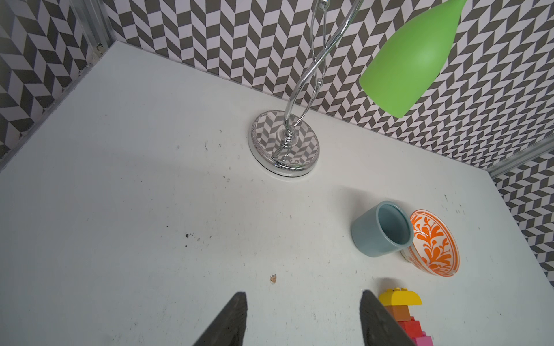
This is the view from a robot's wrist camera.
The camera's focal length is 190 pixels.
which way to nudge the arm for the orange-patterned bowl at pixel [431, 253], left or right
right
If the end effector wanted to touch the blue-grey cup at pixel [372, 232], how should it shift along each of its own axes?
right: 0.125 metres, then down: 0.115 metres, then forward: 0.186 metres
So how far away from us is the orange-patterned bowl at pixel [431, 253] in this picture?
0.387 metres
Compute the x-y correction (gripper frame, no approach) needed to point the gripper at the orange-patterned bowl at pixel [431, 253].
right: 0.273 metres, then down: 0.197 metres
